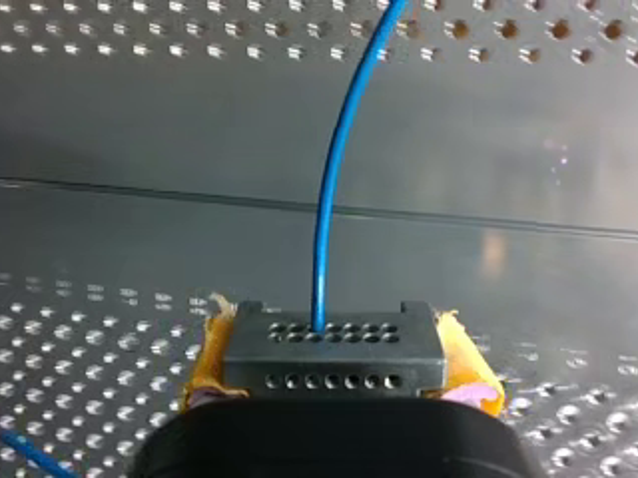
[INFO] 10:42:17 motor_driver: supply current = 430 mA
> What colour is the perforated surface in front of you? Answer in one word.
Grey
> How far off is point x=192, y=315 from whoever took this picture?
31 centimeters
> Report the depth value at the spot located at x=333, y=339.
12 centimeters
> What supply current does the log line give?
The log line gives a supply current of 430 mA.
> So how far away from us is point x=615, y=220 in this picture?
25 centimeters
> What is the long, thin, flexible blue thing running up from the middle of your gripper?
A blue cable
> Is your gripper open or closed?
Closed
